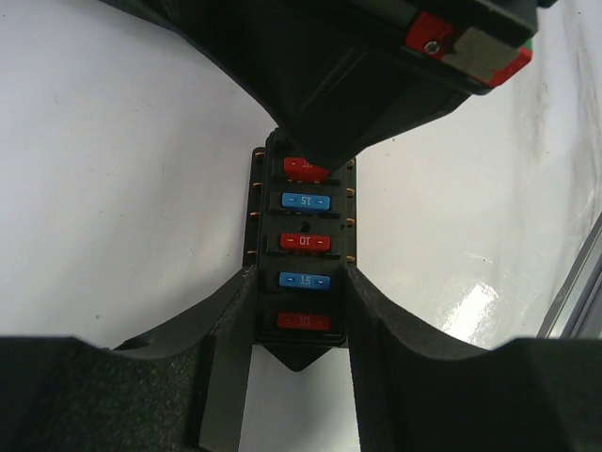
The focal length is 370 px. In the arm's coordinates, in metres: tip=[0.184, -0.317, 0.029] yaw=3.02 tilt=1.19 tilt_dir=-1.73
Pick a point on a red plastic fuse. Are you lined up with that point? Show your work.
Red plastic fuse: at (292, 320)
Spot straight below the gripper: (285, 271)
Gap right in the picture: about 0.002 m
Gap up in the picture: about -0.020 m
Picture right, in the arm's axes = (cos(yaw), sin(yaw)) = (cos(3.02), sin(3.02)) = (-0.993, 0.121)
Picture up, in the arm's axes = (-sin(yaw), cos(yaw)) = (-0.121, -0.993)
Move = gap right * picture right + gap up * picture up = 0.002 * (-0.993, 0.121) + (-0.020) * (-0.121, -0.993) = (0.000, 0.020) m
Target = tip + move = (0.184, -0.317) + (0.000, 0.020) = (0.184, -0.297) m
Distance to move = sqrt(0.000^2 + 0.020^2) = 0.02000 m
Lined up (within 0.02 m)? 0.02000 >= 0.02, so no
